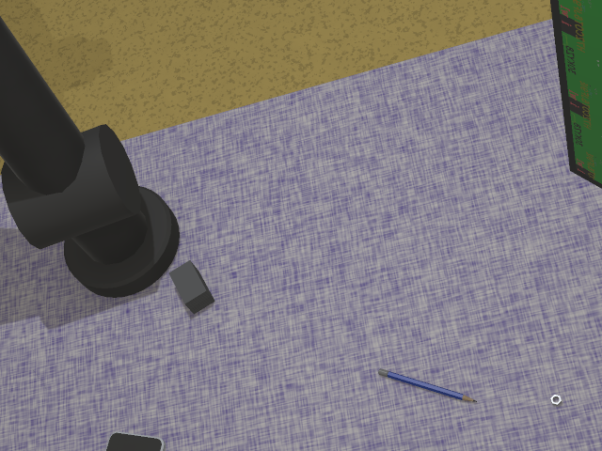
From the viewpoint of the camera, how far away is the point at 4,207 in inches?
55.64

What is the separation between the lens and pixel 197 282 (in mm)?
1236

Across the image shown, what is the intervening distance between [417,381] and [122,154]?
425mm

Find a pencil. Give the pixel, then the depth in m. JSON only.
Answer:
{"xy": [424, 385], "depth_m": 1.122}

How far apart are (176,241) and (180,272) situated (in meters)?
0.058

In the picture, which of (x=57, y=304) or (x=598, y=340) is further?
(x=57, y=304)

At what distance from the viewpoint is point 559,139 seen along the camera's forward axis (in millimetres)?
1228

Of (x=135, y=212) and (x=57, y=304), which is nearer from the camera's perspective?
(x=135, y=212)

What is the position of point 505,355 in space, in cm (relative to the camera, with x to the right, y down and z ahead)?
(21.7, 13.8, 112.0)

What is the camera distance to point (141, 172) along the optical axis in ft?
4.516

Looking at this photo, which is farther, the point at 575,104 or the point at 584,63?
the point at 575,104

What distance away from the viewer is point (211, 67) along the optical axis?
8.751 feet

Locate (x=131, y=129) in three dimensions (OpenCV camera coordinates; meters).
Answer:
(-0.426, -0.242, 2.642)

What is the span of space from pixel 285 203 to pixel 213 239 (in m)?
0.098

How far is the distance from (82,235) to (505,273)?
1.582 feet

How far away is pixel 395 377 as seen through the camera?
44.72 inches

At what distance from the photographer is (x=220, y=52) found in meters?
2.683

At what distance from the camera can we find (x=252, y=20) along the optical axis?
106.49 inches
